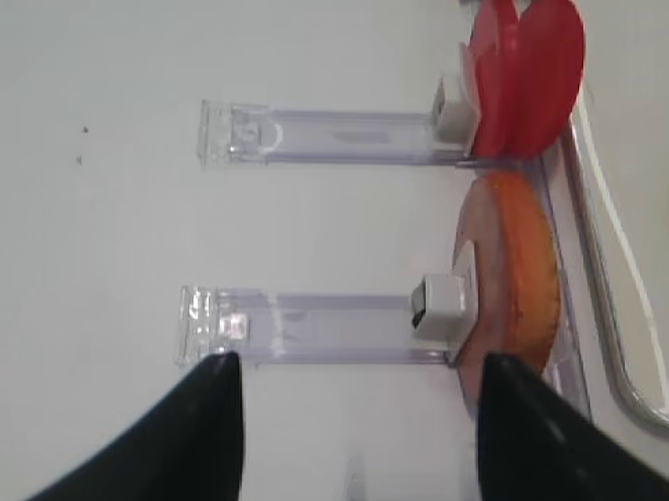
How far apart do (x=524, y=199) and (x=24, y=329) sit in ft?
0.753

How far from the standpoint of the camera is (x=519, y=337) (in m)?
0.234

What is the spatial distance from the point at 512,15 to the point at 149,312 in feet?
0.721

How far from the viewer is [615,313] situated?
32.9 cm

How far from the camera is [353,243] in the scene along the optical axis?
346 mm

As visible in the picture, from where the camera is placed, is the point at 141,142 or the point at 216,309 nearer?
the point at 216,309

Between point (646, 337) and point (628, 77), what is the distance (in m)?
0.166

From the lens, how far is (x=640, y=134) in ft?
1.259

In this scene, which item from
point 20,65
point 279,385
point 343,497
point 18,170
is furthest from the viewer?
point 20,65

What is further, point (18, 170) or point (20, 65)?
point (20, 65)

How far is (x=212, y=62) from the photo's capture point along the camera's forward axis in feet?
1.300

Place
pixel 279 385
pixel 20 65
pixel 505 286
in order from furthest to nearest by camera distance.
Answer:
1. pixel 20 65
2. pixel 279 385
3. pixel 505 286

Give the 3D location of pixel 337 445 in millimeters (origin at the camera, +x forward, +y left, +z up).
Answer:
(299, -2, -85)

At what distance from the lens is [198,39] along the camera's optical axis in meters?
0.405

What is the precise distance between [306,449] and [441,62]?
23.8 centimetres

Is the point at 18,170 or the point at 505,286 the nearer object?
the point at 505,286

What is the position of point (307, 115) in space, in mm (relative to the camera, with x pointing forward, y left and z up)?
(381, 15, 77)

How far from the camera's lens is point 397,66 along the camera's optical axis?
0.401 meters

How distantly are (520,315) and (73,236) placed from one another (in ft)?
0.730

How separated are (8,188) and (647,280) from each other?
329mm

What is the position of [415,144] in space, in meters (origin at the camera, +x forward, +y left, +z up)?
(0.375, -0.045, 0.060)

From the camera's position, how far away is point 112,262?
0.334 meters

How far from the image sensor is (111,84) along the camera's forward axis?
0.385m
